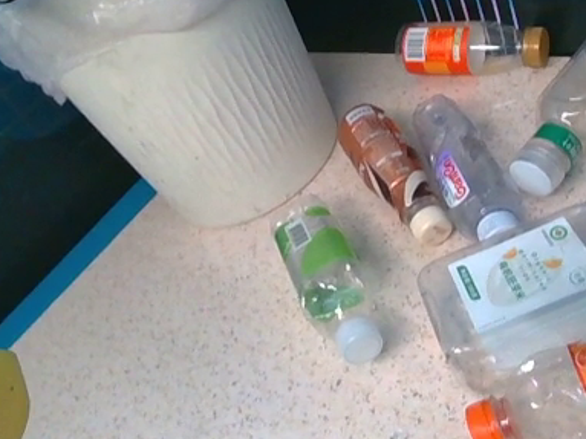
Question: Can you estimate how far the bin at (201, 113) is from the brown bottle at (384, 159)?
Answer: Approximately 17.1 cm.

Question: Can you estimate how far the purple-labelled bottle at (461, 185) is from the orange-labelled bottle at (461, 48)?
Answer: Approximately 21.3 cm.

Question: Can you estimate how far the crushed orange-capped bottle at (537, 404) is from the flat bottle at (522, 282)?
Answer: Approximately 8.0 cm.

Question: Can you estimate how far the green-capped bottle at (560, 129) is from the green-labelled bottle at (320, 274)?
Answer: Approximately 22.5 cm.

